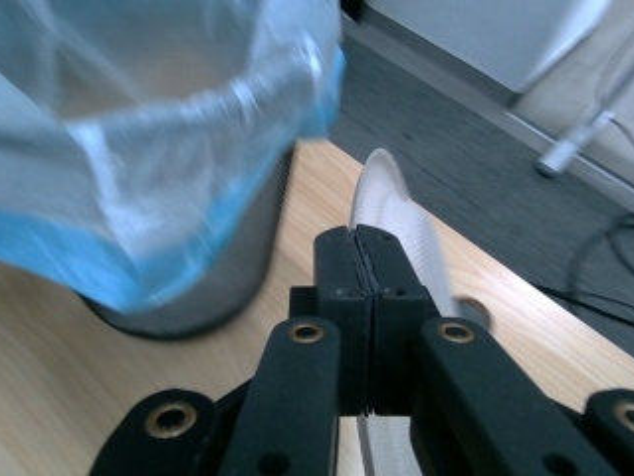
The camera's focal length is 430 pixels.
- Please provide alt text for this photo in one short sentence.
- A black robotic gripper is positioned above a wooden surface beside a dark mesh container with a translucent bluish liner.
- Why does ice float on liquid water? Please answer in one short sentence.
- Ice floats because water expands as it freezes, making ice less dense than liquid water.
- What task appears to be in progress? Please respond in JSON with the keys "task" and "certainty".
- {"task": "possibly placing a pale, thin item into a lined mesh bin", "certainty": "moderate"}
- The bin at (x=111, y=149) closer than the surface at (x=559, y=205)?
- Yes
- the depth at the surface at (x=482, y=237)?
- About 4.2 feet
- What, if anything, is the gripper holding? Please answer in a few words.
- A thin, pale, textured item
